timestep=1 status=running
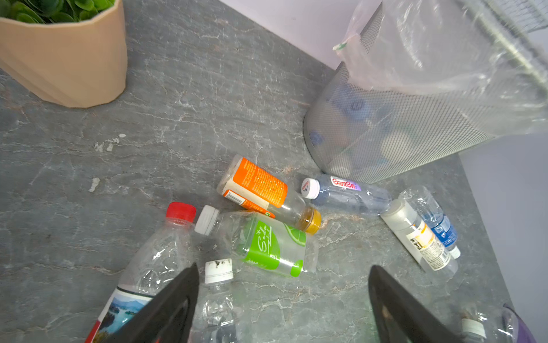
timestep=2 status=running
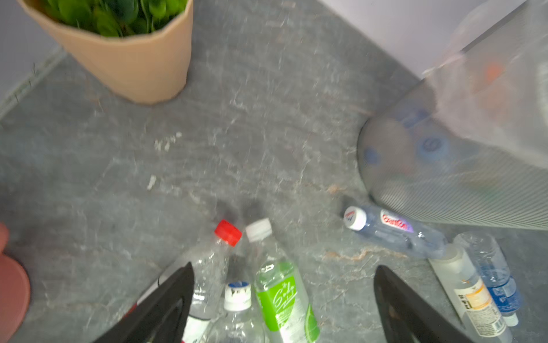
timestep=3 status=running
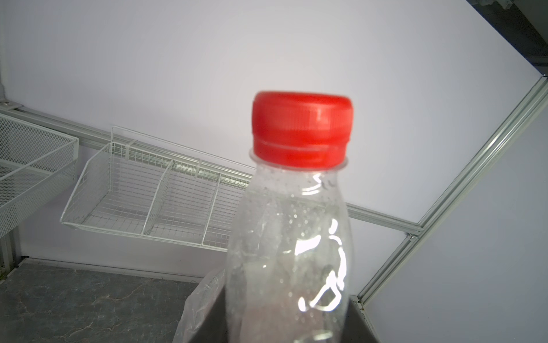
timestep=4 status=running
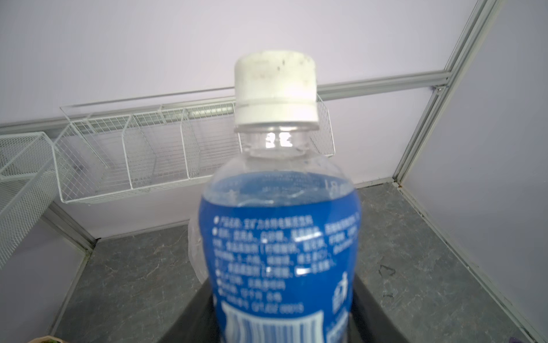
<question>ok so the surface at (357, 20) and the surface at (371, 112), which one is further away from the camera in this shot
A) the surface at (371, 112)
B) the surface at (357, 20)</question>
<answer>A</answer>
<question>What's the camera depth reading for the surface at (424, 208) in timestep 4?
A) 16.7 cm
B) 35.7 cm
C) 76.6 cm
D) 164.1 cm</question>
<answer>C</answer>
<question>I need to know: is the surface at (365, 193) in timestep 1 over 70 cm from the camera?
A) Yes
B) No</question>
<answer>B</answer>
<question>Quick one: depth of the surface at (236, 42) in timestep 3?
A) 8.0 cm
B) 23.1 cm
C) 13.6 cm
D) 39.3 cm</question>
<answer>D</answer>
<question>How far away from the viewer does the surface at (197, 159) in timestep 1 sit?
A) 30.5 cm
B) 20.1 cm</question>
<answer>A</answer>
